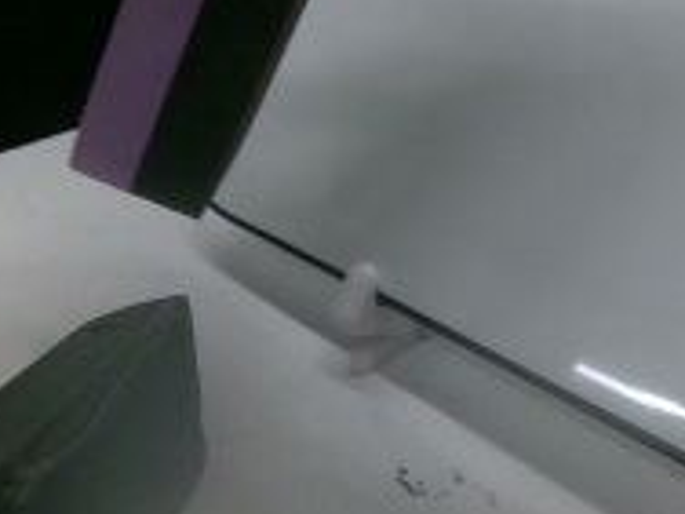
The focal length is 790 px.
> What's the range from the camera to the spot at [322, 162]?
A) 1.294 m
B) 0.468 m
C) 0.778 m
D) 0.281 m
D) 0.281 m
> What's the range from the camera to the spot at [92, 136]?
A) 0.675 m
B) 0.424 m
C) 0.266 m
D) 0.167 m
D) 0.167 m
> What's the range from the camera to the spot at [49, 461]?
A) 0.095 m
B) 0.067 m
B) 0.067 m
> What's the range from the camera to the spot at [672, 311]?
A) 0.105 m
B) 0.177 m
B) 0.177 m
